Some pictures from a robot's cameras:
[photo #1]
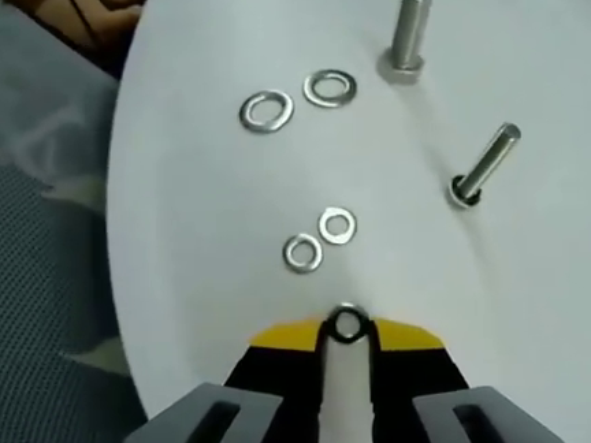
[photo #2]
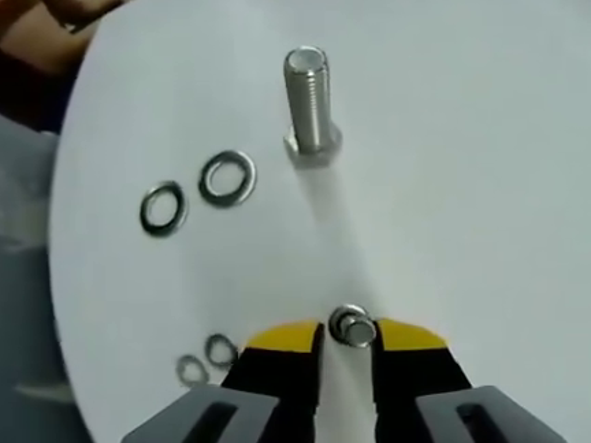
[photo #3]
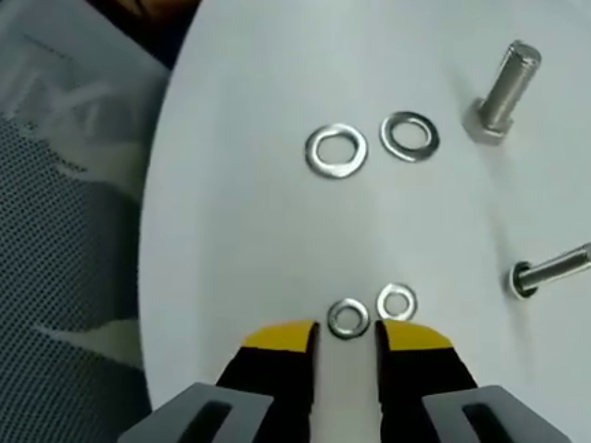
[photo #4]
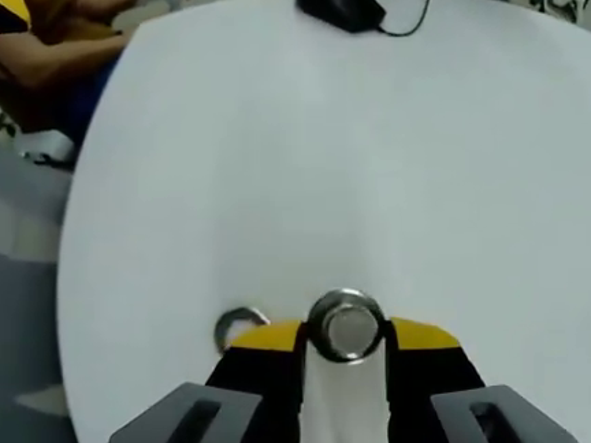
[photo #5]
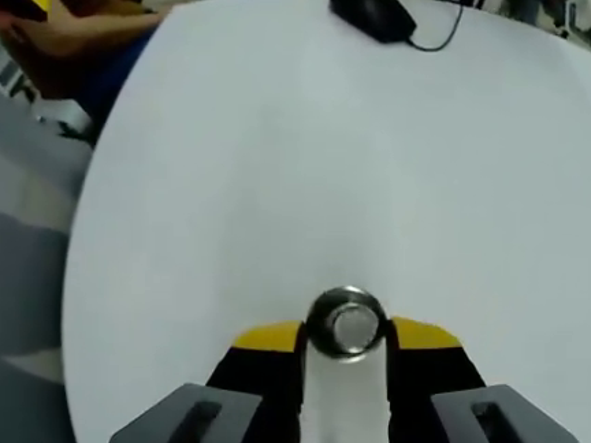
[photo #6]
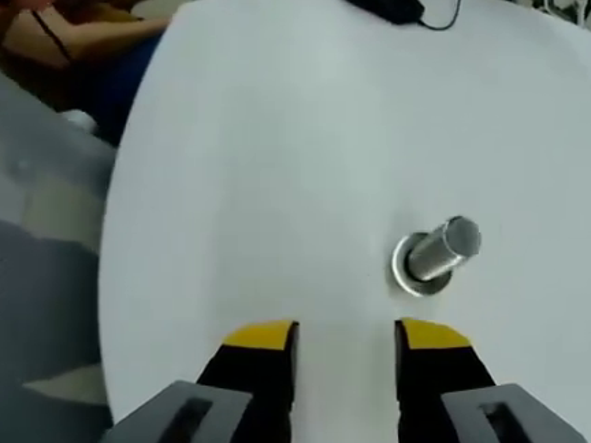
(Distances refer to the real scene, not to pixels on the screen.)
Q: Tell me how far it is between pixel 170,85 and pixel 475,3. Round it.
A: ~0.42 m
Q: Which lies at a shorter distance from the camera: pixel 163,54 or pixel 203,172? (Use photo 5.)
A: Pixel 203,172
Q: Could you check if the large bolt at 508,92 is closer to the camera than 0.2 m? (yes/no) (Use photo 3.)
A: Yes
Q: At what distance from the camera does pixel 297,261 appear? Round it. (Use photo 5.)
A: ~0.18 m
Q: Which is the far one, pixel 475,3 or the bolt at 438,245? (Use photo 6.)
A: Pixel 475,3
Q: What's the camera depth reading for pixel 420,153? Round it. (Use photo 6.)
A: ~0.19 m
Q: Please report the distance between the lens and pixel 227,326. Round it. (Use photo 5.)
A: ~0.17 m
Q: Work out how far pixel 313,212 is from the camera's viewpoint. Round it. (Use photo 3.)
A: ~0.15 m
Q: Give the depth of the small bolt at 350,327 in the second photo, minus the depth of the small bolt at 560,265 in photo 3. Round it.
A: 0.05 m
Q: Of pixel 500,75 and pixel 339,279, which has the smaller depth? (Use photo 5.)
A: Pixel 339,279
